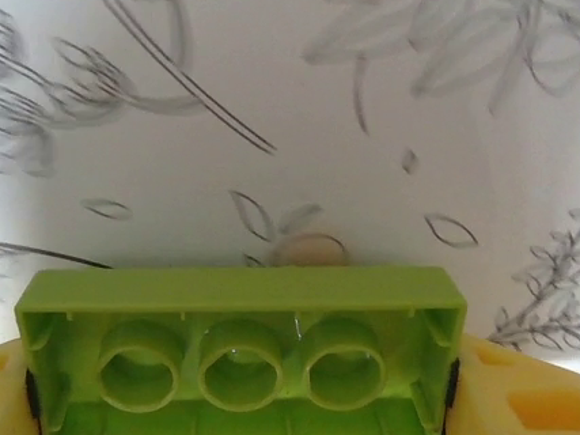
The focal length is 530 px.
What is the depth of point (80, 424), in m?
0.087
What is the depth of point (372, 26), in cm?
7.8
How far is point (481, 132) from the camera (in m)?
0.083
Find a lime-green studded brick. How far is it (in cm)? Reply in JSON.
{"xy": [287, 362], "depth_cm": 8.4}
